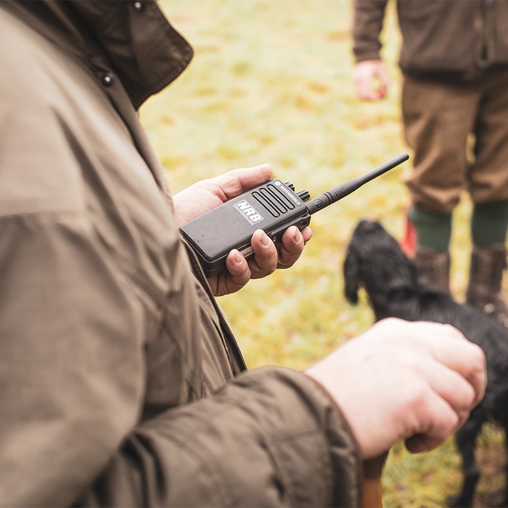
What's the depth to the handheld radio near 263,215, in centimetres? 93.8cm
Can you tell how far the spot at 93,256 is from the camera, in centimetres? 68.1cm
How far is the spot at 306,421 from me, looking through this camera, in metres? 0.724m
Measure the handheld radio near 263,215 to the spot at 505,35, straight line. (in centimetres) 66.6cm
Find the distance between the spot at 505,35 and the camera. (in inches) 55.1in
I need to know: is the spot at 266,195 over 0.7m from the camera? Yes
